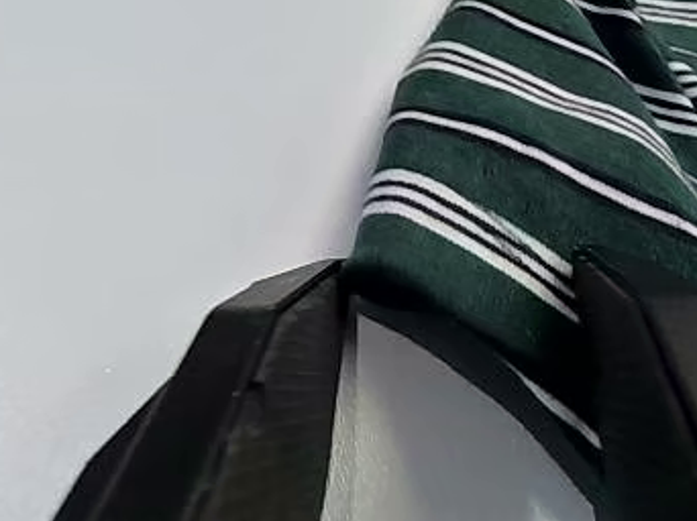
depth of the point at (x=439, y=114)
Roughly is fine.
Around 0.11 m.

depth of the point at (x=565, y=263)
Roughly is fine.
Around 0.10 m.

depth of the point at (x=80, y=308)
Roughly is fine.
Around 0.10 m.

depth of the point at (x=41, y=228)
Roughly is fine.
Around 0.11 m.

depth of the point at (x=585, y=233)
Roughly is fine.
Around 0.10 m.

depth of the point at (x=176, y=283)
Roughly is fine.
Around 0.11 m.

